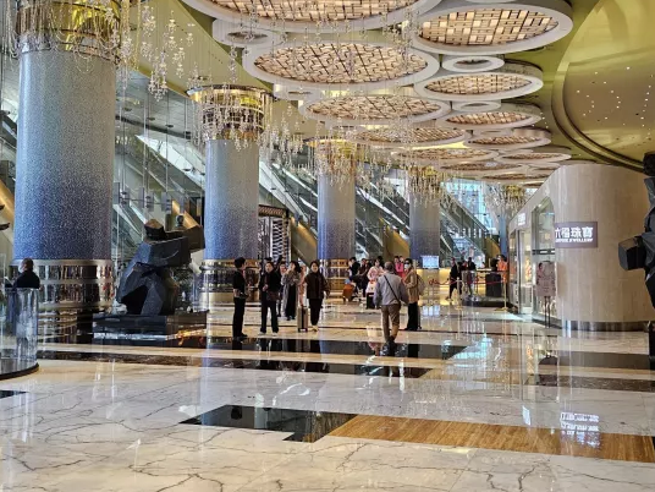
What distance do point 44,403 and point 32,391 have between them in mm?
685

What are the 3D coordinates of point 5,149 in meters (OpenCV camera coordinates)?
(-6.51, -1.96, 15.17)

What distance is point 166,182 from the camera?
79.4 ft

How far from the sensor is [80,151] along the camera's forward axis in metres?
11.6

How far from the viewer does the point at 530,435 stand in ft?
15.7

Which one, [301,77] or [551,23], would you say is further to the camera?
[301,77]

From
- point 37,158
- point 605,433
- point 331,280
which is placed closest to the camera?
point 605,433

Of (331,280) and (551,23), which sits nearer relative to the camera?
(551,23)

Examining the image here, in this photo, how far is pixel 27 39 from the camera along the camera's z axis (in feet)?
37.9

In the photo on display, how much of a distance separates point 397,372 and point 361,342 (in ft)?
9.78

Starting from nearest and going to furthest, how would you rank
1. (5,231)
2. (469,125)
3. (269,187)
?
(5,231)
(469,125)
(269,187)

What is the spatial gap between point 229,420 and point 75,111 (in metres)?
7.76

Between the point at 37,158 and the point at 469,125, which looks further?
the point at 469,125

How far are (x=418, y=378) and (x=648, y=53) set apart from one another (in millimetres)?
11698

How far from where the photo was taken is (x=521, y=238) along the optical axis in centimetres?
1684

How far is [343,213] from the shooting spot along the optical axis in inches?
1162

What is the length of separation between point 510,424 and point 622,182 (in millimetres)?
8244

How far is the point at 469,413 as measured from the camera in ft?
18.2

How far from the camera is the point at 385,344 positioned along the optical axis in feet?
32.2

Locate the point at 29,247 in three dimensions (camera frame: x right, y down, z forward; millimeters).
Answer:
(-4508, 13, 11462)

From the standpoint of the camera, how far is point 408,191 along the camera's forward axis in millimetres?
36808

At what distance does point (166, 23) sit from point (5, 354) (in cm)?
897

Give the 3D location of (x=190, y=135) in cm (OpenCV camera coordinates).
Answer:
(-470, -381, 2545)
